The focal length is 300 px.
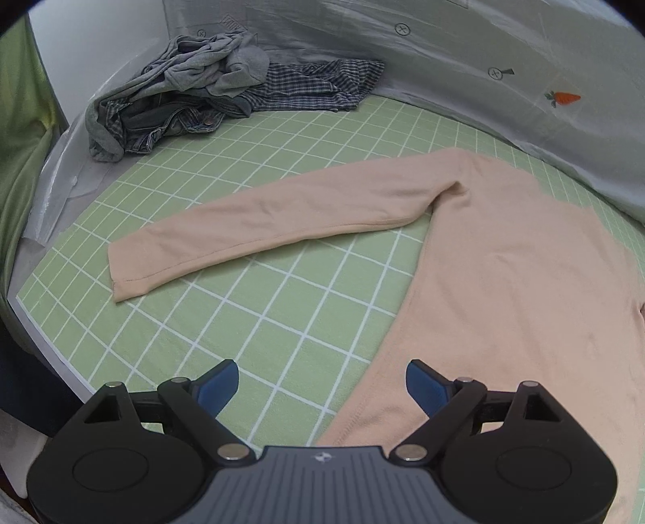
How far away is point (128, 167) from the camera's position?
0.377 metres

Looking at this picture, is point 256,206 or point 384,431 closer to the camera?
point 384,431

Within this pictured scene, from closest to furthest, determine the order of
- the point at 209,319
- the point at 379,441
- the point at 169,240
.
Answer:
the point at 379,441 < the point at 209,319 < the point at 169,240

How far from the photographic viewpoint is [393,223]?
0.990 ft

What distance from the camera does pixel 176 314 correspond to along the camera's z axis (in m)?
0.244

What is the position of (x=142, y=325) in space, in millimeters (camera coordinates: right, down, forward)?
(-162, 28, 237)

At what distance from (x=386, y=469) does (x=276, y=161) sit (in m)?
0.385

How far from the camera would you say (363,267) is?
0.276 meters

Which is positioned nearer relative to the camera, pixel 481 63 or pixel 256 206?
pixel 256 206

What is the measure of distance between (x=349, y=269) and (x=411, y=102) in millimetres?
460

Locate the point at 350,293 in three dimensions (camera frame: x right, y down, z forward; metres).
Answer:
(0.025, -0.001, 0.260)

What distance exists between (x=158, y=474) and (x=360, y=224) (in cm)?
27.7

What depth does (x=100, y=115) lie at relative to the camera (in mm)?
311

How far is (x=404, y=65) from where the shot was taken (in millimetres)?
455

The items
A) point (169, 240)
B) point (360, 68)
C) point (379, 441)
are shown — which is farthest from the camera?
point (360, 68)

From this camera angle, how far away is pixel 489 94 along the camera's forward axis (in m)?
0.416

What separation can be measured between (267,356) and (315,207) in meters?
0.167

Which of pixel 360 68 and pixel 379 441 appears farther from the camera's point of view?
pixel 360 68

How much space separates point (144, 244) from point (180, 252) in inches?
1.97

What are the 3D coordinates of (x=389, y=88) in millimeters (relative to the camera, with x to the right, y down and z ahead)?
(141, -430, 511)

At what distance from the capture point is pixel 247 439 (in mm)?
192

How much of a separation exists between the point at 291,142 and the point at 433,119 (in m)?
0.292

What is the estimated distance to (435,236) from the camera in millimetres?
299
